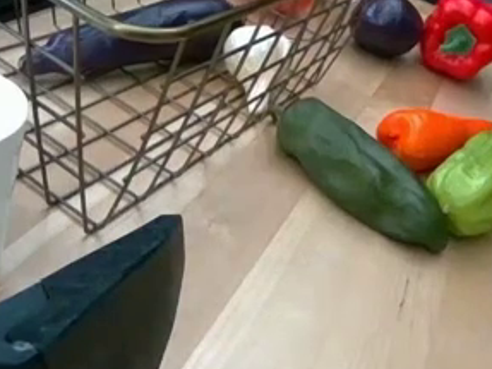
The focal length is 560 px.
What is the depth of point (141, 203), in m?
0.288
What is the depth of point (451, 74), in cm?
52.7
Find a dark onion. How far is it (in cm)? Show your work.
Pixel: (388, 23)
Opposite edges: (363, 48), (409, 2)
Span in pixels = sqrt((409 - 363)^2 + (48 - 2)^2) = 65 px
Real span ≈ 5.9 cm
Depth = focal length * real span / span in pixels = 560 * 5.9 / 65 = 50.8 cm
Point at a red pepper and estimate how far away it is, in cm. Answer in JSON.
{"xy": [467, 31], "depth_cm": 50.3}
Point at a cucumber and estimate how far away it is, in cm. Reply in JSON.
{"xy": [364, 172], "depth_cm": 32.7}
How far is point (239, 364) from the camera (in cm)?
23.0
